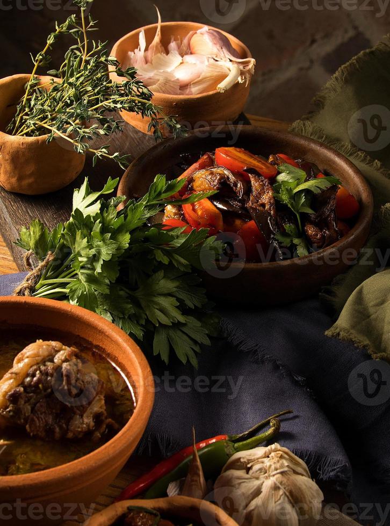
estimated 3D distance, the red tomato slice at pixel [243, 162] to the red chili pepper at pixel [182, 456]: 244 mm
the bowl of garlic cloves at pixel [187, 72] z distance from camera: 822 mm
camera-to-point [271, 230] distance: 673 mm
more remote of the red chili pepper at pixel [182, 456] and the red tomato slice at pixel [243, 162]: the red tomato slice
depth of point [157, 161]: 749 mm
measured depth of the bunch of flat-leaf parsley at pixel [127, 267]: 640 mm
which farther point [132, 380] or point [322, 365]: point [322, 365]
